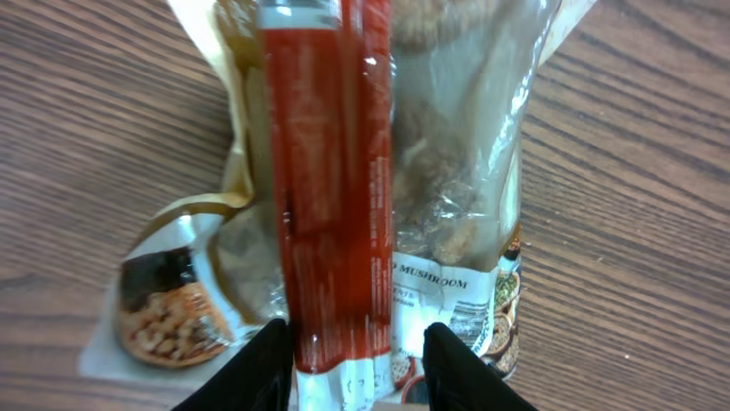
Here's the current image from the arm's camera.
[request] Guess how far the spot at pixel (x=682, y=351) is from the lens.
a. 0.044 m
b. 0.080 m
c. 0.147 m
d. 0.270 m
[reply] c.
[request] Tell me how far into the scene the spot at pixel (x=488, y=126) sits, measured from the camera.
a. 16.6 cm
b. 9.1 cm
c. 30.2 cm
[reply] b.
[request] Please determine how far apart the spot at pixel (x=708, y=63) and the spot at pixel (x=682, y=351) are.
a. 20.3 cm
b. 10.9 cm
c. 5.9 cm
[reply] b.
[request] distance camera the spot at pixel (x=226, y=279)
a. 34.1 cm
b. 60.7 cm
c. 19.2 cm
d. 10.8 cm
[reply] d.
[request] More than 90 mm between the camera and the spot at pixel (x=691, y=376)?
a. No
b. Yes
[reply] b.
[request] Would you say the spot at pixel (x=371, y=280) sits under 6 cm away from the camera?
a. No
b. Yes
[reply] a.
